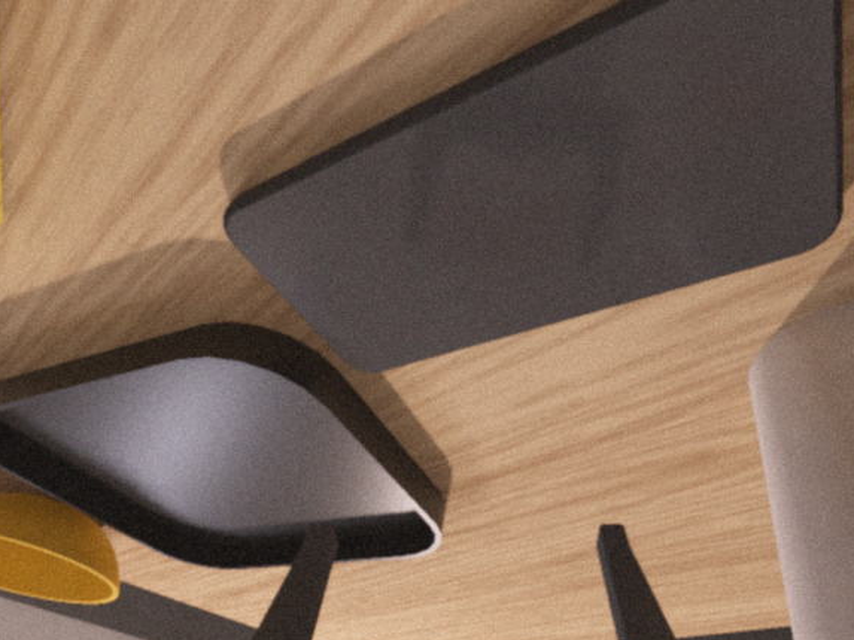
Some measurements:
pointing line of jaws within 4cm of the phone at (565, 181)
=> no
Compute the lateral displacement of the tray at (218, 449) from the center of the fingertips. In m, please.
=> 0.117m to the left, more or less.
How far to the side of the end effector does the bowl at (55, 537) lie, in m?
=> Probably 0.224m to the left.
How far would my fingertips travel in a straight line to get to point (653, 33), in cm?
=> That's about 11.7cm.
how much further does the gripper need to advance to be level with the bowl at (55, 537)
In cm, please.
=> Around 9.8cm to go.
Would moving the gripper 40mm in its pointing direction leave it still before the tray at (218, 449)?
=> yes
